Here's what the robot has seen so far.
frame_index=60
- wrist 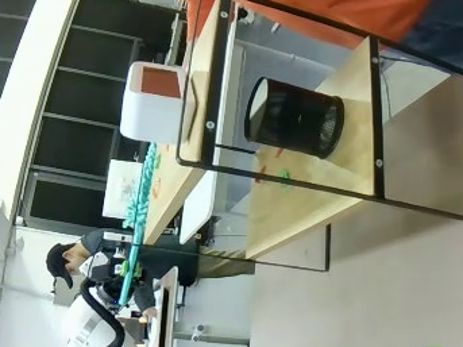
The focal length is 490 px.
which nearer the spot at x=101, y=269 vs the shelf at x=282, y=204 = the shelf at x=282, y=204
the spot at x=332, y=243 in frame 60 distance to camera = 87.0 centimetres
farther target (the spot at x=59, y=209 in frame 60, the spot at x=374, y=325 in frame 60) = the spot at x=59, y=209 in frame 60
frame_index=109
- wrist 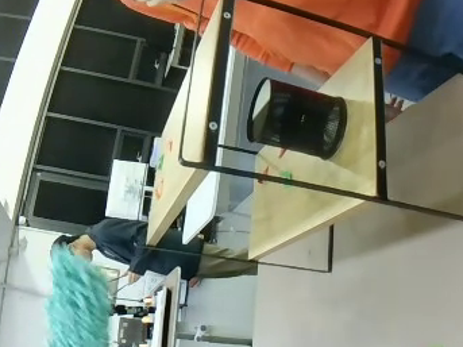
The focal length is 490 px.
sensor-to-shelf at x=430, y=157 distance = 64.1 centimetres
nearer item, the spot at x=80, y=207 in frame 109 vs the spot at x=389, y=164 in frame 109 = the spot at x=389, y=164 in frame 109
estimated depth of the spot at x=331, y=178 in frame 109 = 57.2 centimetres
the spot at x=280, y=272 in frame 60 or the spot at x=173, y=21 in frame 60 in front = the spot at x=280, y=272 in frame 60
